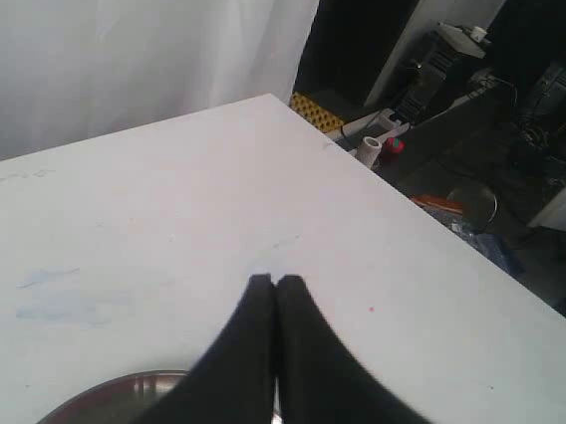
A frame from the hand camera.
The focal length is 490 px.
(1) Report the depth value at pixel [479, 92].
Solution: 3.13m or so.
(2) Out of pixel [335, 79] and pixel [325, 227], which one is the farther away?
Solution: Pixel [335, 79] lies farther out.
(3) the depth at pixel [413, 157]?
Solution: Around 2.30m.
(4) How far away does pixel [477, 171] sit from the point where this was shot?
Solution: Close to 2.47m.
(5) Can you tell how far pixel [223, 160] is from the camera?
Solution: It's 0.68m away.
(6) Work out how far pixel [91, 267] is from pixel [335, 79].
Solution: Just about 2.10m.
